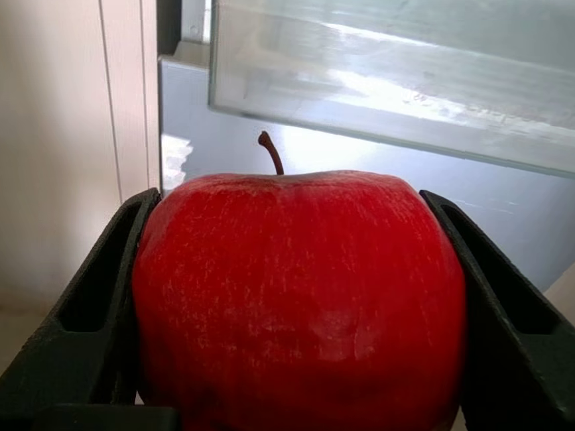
Which of point (447, 2) and point (54, 282) is at the front, depth-wise? Point (447, 2).
Which of point (115, 2) and point (228, 76) is at the front, depth-wise? Point (228, 76).
Which of point (93, 54) and the fridge drawer near (425, 84) is at the front, depth-wise? The fridge drawer near (425, 84).
Is point (524, 113) less than 550 mm out from the lens? Yep.
